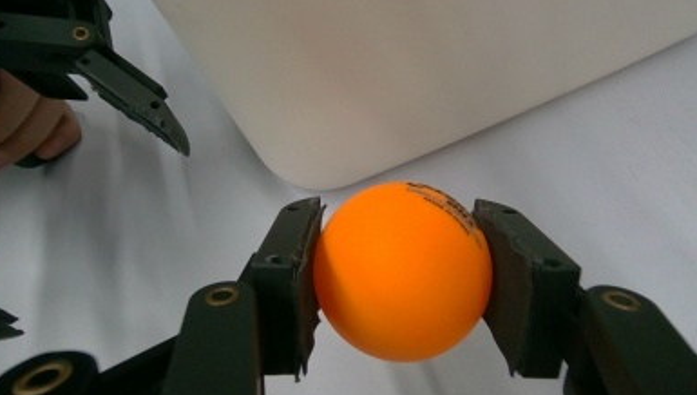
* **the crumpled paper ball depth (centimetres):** Can't see any crumpled paper ball
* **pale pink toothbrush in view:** 0
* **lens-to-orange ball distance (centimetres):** 6.5
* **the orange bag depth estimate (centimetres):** Orange bag not found
